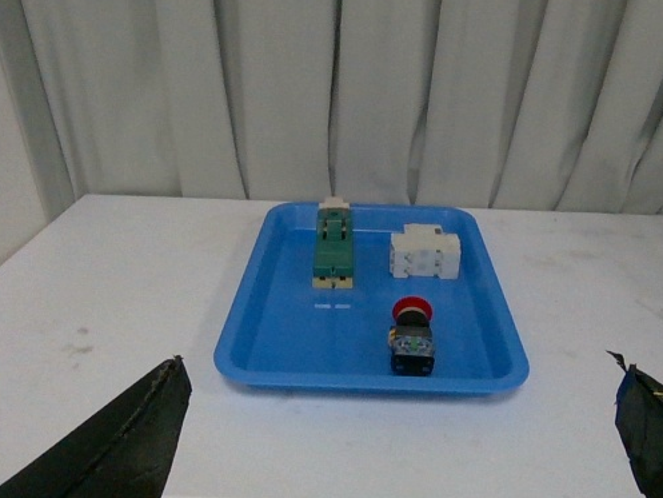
i need the depth for pixel (450, 86)
[centimetres] Answer: 63.1 cm
What's the depth to pixel (264, 445) (centimetres)? Answer: 40.2 cm
what depth is pixel (242, 395) at
[centimetres] Answer: 44.4 cm
Estimate the camera's range to pixel (92, 354). [centimetres] Answer: 49.2 cm
Give the 3D distance separating pixel (127, 194) and pixel (436, 447). [centimetres] Answer: 57.5 cm
Assess if pixel (436, 447) is at a larger distance from the camera than pixel (127, 194). Answer: No
How far from the camera would you say pixel (24, 116) is (centimetres)? Answer: 65.7 cm
